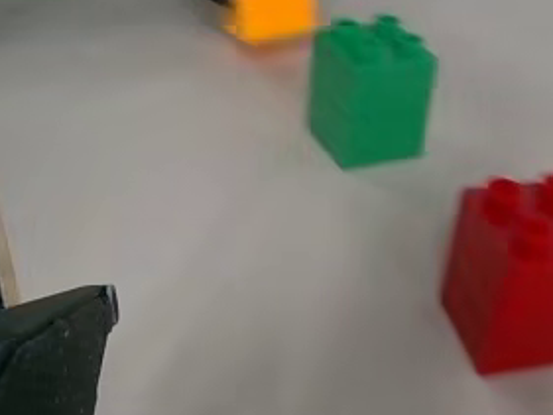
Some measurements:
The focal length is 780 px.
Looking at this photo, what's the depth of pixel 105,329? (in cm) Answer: 10.3 centimeters
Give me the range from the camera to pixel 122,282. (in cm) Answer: 21.5 centimeters
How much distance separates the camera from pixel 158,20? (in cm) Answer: 35.2 centimeters
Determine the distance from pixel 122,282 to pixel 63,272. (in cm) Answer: 1.7 centimeters
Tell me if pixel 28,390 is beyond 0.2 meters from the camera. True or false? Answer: false
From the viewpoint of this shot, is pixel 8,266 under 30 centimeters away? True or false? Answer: true
